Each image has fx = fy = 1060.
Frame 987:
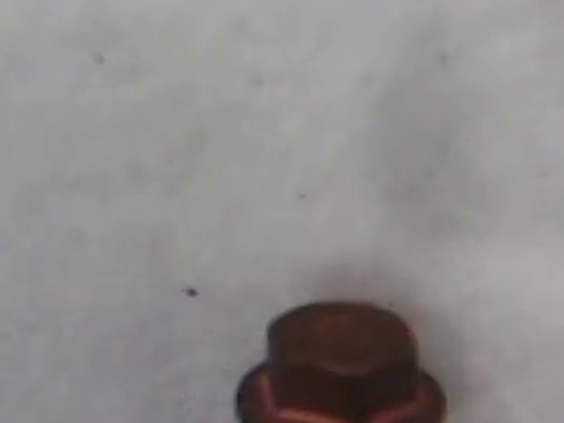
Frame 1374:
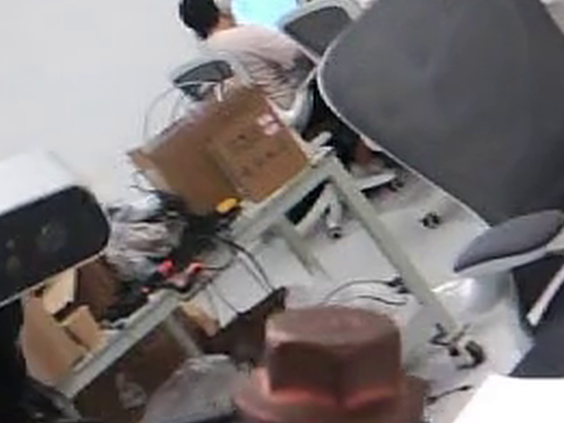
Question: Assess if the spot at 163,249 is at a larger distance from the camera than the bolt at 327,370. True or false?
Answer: true

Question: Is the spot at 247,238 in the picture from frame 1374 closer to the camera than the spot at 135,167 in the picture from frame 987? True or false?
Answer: false

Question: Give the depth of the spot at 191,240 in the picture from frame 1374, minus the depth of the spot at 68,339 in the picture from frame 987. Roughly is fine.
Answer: 222 cm

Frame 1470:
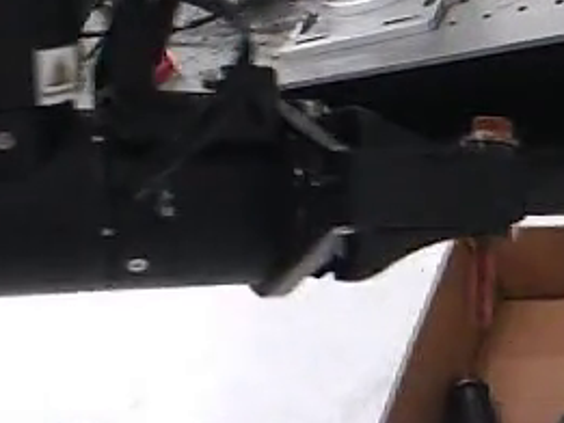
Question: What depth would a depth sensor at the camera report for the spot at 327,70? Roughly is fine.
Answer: 68 cm

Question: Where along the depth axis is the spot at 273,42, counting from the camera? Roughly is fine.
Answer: 74 cm

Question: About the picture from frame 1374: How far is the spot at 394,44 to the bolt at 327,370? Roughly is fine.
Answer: 162 cm

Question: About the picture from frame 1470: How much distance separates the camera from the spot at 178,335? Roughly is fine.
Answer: 64 cm

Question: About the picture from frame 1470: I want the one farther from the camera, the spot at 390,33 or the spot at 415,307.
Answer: the spot at 390,33

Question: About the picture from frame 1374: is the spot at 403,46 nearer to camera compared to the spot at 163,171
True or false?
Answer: true

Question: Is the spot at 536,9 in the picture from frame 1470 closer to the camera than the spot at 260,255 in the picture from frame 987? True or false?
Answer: false

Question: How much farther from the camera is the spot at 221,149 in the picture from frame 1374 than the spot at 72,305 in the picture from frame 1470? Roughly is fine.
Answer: 166 cm

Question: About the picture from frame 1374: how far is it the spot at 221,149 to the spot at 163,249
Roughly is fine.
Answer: 26 cm

